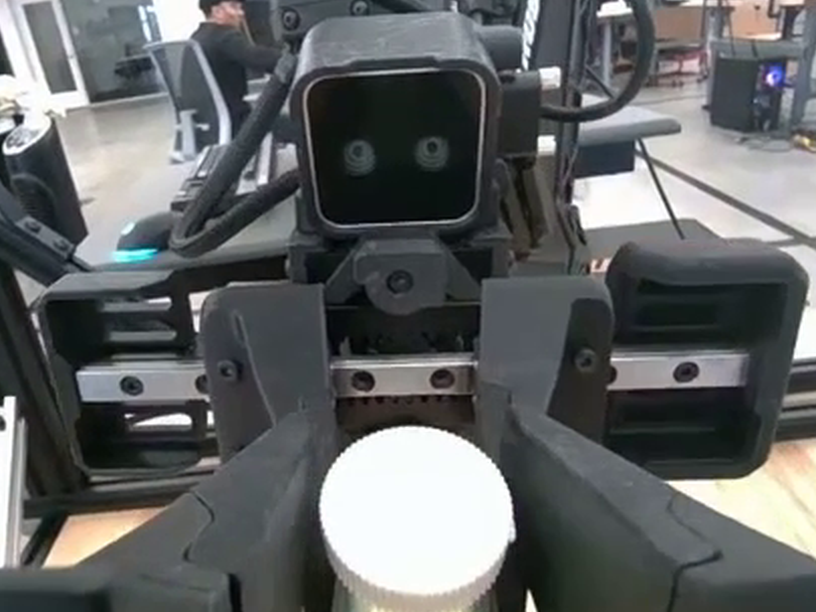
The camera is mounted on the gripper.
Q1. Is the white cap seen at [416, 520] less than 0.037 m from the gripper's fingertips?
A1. Yes

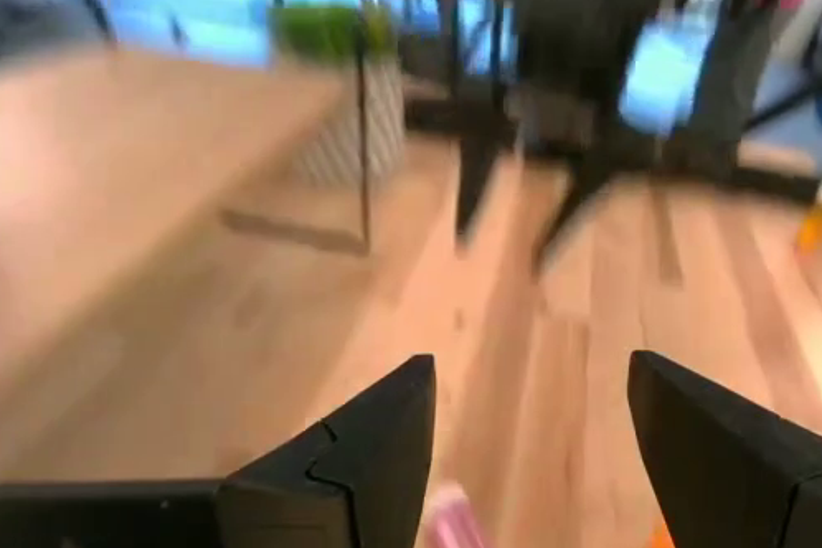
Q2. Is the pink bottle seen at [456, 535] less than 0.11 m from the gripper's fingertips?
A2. No

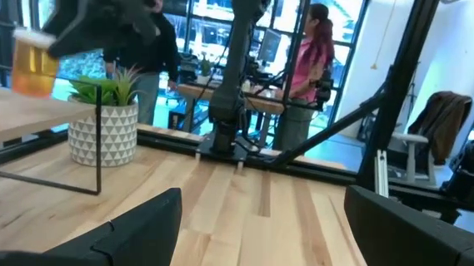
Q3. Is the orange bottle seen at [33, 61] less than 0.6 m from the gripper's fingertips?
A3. Yes

